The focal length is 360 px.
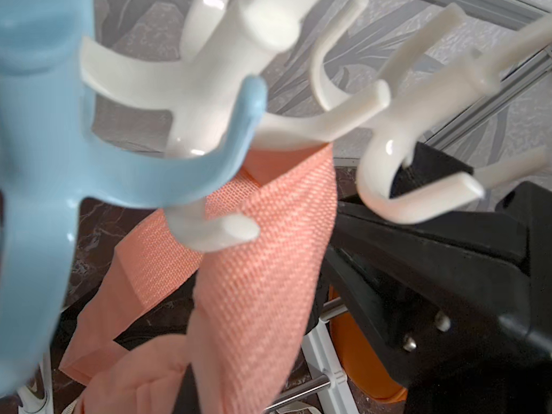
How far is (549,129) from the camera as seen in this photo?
0.789 meters

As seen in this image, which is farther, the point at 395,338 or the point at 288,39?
the point at 395,338

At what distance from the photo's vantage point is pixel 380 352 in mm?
167

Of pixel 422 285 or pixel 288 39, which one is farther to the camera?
pixel 422 285

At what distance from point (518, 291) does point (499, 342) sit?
0.016 meters

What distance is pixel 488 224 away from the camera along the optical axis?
0.478 ft

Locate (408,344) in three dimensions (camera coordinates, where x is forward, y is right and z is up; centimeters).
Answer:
(15.5, 4.9, -4.9)

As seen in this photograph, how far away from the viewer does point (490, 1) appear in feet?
1.827

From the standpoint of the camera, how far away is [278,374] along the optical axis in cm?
7.7

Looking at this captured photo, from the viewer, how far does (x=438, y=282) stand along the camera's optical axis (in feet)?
0.434

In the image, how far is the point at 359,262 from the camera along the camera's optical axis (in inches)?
6.69

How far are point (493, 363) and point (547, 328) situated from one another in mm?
20

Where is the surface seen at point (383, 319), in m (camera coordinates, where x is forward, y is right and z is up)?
(0.167, 0.044, -0.044)

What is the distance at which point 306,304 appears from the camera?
0.087m

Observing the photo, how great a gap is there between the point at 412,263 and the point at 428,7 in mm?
553

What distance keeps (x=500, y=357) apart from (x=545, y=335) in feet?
0.049

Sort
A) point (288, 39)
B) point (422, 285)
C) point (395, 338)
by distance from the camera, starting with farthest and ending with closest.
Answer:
point (395, 338)
point (422, 285)
point (288, 39)

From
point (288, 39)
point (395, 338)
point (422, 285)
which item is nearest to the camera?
point (288, 39)

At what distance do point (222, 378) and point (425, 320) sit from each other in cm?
9.8

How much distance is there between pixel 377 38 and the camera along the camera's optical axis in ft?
1.923

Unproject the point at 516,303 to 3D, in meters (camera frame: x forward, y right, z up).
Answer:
(0.126, 0.071, -0.027)

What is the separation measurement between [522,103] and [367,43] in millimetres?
423
